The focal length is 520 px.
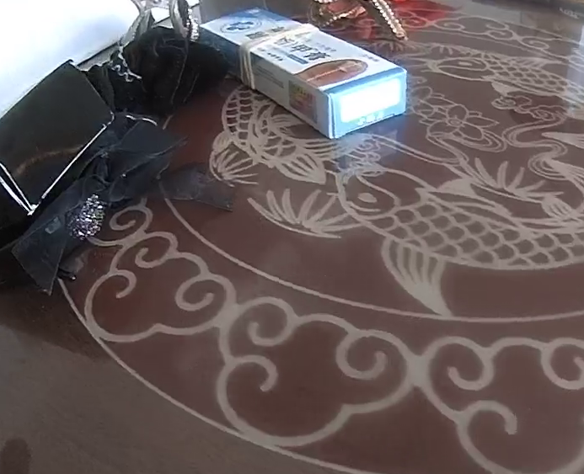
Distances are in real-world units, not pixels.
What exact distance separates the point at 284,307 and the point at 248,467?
5.0 cm

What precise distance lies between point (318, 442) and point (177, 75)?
187 mm

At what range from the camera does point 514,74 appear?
0.845 feet

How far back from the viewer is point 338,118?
21.2 centimetres

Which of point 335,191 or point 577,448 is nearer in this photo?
point 577,448

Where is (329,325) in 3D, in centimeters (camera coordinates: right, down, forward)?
(1.1, 2.5, 14.5)

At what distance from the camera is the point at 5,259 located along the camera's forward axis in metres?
0.197

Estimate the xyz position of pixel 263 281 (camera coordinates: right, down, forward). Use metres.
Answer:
(-0.009, 0.014, 0.161)

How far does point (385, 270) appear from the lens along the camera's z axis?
0.157m

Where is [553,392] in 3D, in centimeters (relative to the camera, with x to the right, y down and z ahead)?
(6.8, 3.9, 11.8)

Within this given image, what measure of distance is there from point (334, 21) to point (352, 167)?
185mm

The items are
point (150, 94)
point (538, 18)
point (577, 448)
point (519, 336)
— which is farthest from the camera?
point (538, 18)

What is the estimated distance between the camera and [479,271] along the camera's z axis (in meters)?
0.152

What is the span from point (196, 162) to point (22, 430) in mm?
129

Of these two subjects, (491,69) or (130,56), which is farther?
(491,69)

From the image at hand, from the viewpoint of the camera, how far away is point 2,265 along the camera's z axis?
0.636 feet

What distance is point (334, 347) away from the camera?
139mm

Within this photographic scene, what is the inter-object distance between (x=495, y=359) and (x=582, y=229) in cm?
6.9

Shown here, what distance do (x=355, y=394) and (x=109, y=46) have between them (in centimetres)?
35.7

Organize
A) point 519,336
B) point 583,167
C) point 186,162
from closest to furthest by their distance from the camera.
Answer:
point 519,336 < point 583,167 < point 186,162

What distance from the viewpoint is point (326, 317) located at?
0.147 meters

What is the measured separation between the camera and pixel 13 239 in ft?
0.573

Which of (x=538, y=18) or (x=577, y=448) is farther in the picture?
(x=538, y=18)
